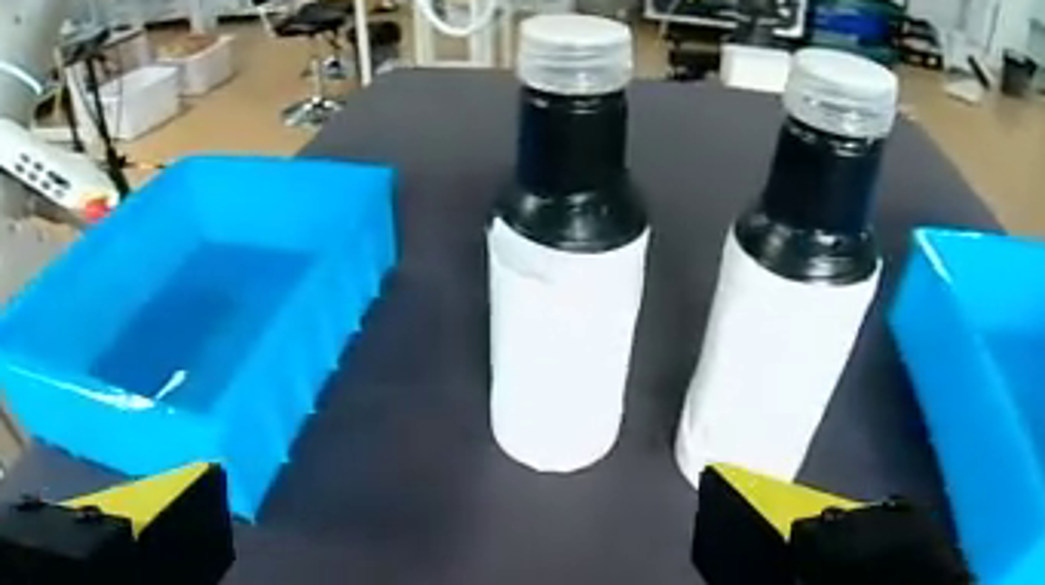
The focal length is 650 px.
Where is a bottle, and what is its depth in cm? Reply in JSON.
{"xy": [571, 222], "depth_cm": 22.5}
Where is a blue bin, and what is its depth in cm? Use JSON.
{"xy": [182, 341], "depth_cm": 36.4}
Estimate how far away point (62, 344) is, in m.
0.311
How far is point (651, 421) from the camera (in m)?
0.319
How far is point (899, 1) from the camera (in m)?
3.507
